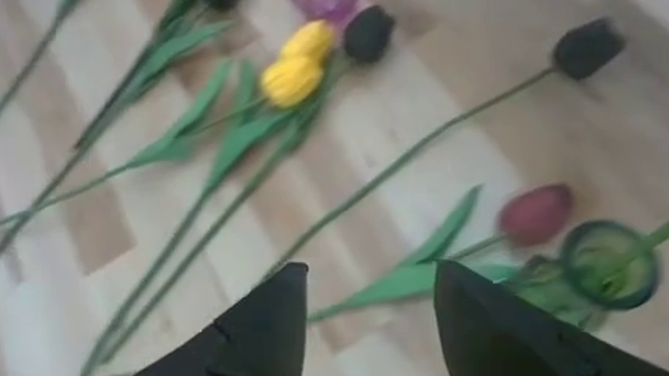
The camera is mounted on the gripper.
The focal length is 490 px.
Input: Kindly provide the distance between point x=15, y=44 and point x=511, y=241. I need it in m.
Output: ~0.483 m
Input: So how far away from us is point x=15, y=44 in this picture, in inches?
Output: ~18.5 in
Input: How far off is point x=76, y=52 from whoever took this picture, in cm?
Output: ~45.5 cm
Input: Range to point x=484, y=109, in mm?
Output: ~369 mm
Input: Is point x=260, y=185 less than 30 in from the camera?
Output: yes
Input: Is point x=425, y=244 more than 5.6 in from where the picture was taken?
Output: yes
